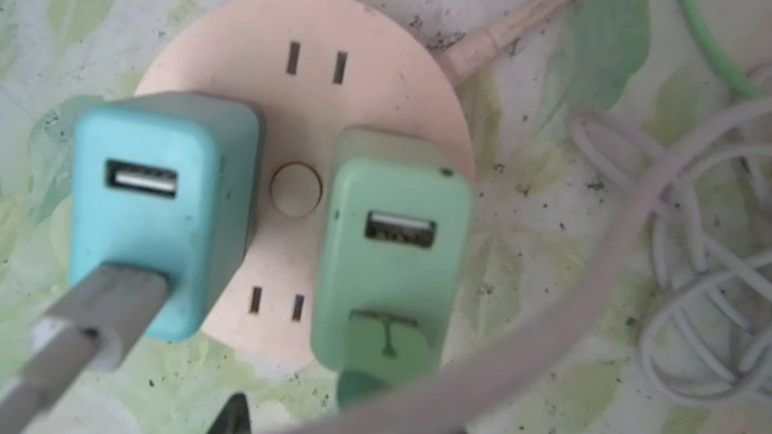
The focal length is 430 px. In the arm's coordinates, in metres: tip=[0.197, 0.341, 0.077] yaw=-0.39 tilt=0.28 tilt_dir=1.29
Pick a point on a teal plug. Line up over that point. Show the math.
Teal plug: pixel (400, 199)
Where the gripper would land: (335, 280)
Gap right in the picture ≈ 0.013 m
Gap up in the picture ≈ 0.048 m
Picture right, in the arm's axes = (cos(yaw), sin(yaw)) = (cos(-0.39), sin(-0.39)) = (0.925, -0.380)
Picture up, in the arm's axes = (-sin(yaw), cos(yaw)) = (0.380, 0.925)
Move = gap right × picture right + gap up × picture up = 0.013 × (0.925, -0.380) + 0.048 × (0.380, 0.925) = (0.030, 0.039) m
Goal = tip + move = (0.197, 0.341) + (0.030, 0.039) = (0.227, 0.380) m
Distance to move = √(0.030² + 0.039²) = 0.049 m
Already lined up (within 0.02 m)? 0.049 ≥ 0.02, so no
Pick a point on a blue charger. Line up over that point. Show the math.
Blue charger: pixel (168, 150)
Where the gripper would land: (335, 280)
Gap right in the picture ≈ -0.027 m
Gap up in the picture ≈ 0.056 m
Picture right, in the arm's axes = (cos(yaw), sin(yaw)) = (cos(-0.39), sin(-0.39)) = (0.925, -0.380)
Picture up, in the arm's axes = (-sin(yaw), cos(yaw)) = (0.380, 0.925)
Move = gap right × picture right + gap up × picture up = -0.027 × (0.925, -0.380) + 0.056 × (0.380, 0.925) = (-0.004, 0.062) m
Goal = tip + move = (0.197, 0.341) + (-0.004, 0.062) = (0.193, 0.403) m
Distance to move = √((-0.004)² + 0.062²) = 0.062 m
Already lined up (within 0.02 m)? 0.062 ≥ 0.02, so no
